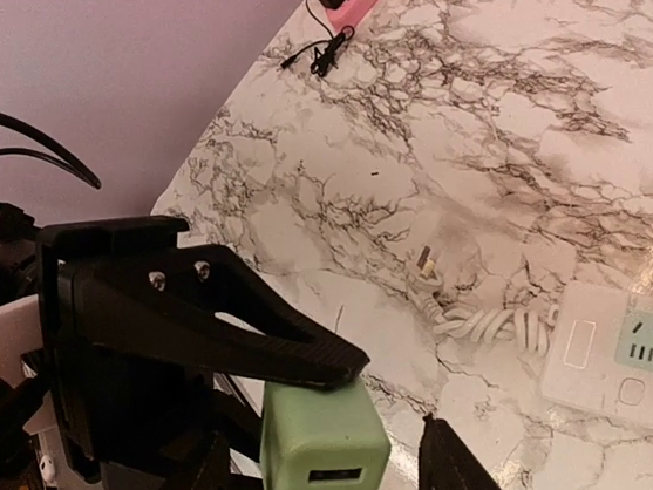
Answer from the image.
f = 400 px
What depth does the camera see pixel (621, 237) at (inches)? Roughly is fine. Tell me briefly. Depth: 9in.
Roughly how far is pixel (142, 197) from pixel (164, 231) in the actual scene (inches)? Roughly is fine. Tell me briefly. I get 24in.
How much more distant from the viewpoint is pixel (376, 2) than pixel (164, 231) (inches)? Roughly is fine. Tell me briefly. The gap is 14in.
Depth to pixel (220, 127), please. Measure in inches. Roughly is fine. Tell me briefly. Somewhere near 23in.
From pixel (621, 237), how far is pixel (409, 115) (inches)? Roughly is fine. Tell me briefly. Somewhere around 9in.
So how far away from us is pixel (220, 13) in this picture (inches)? Roughly is fine. Tell me briefly. Roughly 24in from the viewpoint.
Compute the depth of pixel (142, 197) in camera coordinates. Measure in inches. Roughly is fine. Tell me briefly. That's 27in.
In this photo, does pixel (409, 115) lie less than 25in from the point the shot was taken from? Write 1 for yes and 0 for no. 1
